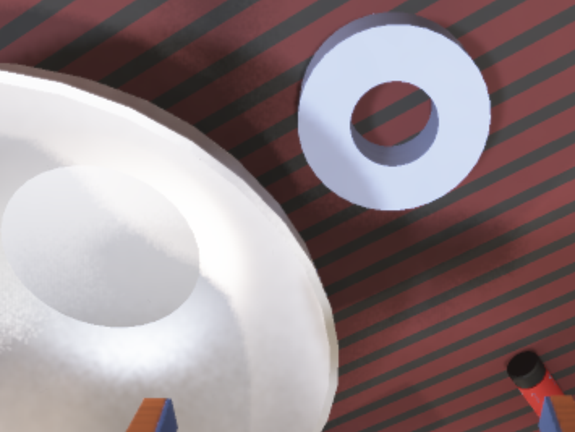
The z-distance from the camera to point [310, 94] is 23 cm.
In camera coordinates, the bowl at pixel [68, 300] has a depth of 30 cm.
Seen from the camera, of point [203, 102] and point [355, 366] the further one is point [355, 366].
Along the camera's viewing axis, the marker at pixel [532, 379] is 29 cm out.
